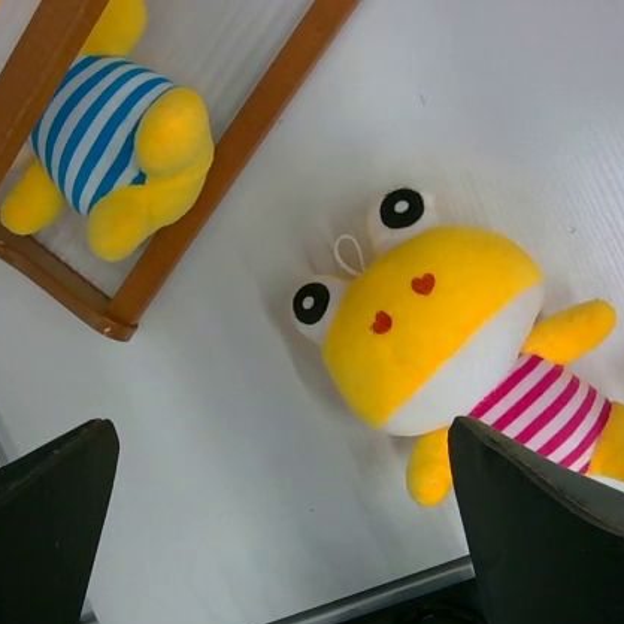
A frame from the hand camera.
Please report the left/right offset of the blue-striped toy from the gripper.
Left: 3.1 inches.
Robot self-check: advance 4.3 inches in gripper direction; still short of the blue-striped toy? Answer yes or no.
Yes.
